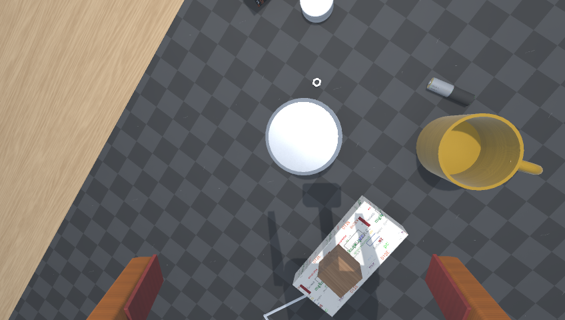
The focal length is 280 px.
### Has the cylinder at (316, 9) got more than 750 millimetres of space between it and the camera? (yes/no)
No

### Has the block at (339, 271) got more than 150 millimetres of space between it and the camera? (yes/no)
Yes

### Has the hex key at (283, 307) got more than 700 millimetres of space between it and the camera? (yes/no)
No

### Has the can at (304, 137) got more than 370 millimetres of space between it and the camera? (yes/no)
No

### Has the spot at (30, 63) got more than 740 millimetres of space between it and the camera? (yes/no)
Yes

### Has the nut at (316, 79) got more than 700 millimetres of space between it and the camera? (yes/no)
No

